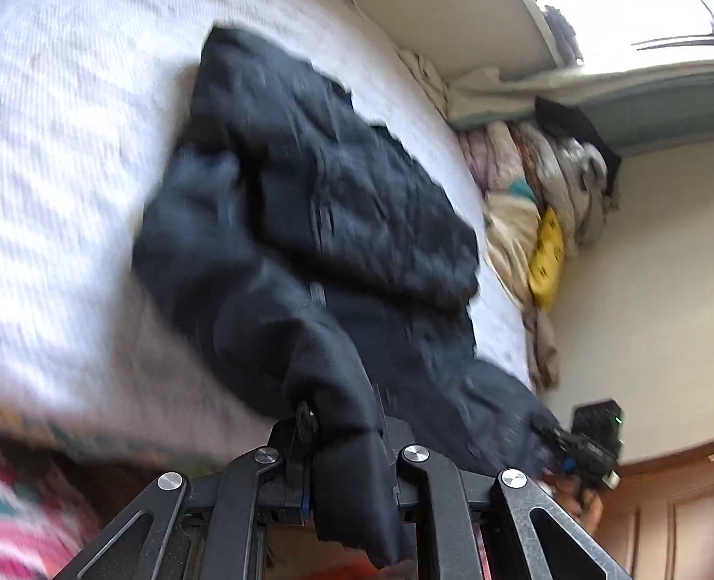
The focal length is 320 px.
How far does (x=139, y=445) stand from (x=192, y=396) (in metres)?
0.050

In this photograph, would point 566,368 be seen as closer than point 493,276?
No

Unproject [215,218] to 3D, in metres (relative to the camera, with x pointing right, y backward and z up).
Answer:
(-0.079, -0.164, 0.042)

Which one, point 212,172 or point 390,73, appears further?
point 390,73

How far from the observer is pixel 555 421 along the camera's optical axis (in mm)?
305

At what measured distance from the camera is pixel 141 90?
19.7cm

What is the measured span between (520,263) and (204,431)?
93.5 centimetres

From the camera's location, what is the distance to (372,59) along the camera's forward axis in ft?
2.111

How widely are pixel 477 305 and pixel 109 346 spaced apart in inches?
24.40

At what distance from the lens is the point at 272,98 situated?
22.2cm

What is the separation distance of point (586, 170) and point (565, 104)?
288 mm

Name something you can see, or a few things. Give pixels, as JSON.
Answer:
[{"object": "wooden panel", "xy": [686, 504]}, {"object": "black padded coat", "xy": [328, 209]}, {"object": "white quilted bed", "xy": [38, 143]}]

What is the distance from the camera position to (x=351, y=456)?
0.073m

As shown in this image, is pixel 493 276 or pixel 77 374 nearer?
pixel 77 374

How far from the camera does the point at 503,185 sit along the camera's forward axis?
0.872 metres

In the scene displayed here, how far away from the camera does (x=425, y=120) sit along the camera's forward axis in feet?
2.479

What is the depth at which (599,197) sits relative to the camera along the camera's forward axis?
0.861 m

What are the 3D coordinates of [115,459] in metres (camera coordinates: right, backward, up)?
(-0.140, -0.125, -0.096)
